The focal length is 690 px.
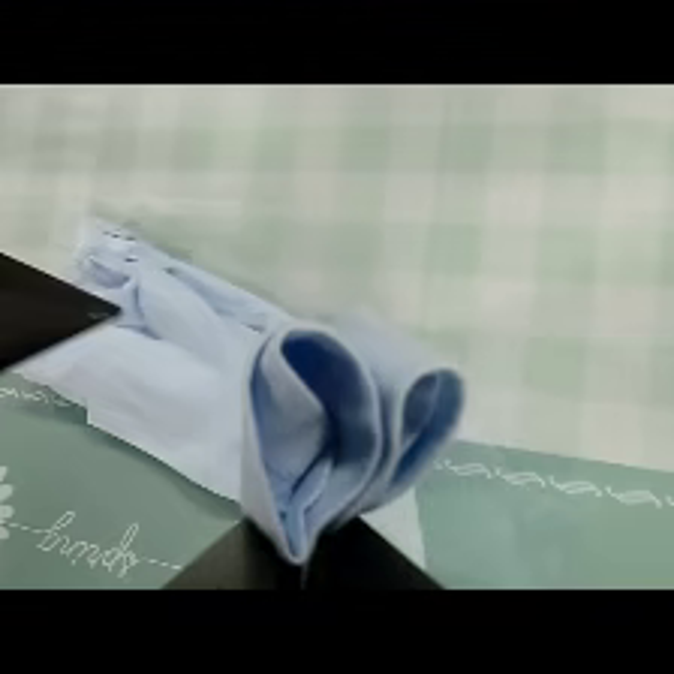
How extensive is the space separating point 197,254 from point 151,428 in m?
0.155

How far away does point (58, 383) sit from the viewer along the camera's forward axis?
1.971ft

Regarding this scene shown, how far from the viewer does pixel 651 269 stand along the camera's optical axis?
1.530ft

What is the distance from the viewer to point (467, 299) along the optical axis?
50.5 centimetres

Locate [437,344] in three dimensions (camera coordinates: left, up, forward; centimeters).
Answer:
(-10.7, 2.3, 50.6)

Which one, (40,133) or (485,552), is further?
(40,133)

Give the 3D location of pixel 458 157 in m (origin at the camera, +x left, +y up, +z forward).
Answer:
(-0.128, 0.167, 0.530)

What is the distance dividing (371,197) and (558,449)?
0.240m

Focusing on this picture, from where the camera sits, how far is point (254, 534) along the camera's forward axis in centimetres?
15.8

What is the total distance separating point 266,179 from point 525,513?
0.337 m

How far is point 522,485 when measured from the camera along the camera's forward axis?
1.529 ft

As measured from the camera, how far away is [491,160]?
1.708ft

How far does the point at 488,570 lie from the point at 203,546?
8.49 inches

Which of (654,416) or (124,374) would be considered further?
(124,374)

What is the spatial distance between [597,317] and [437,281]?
0.113 meters

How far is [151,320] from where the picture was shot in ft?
1.921

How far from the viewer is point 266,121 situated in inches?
23.42

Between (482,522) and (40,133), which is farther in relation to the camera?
(40,133)

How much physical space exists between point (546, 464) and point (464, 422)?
0.198 feet

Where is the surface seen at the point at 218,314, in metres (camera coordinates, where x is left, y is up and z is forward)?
(0.061, 0.051, 0.571)

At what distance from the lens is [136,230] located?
62.0cm
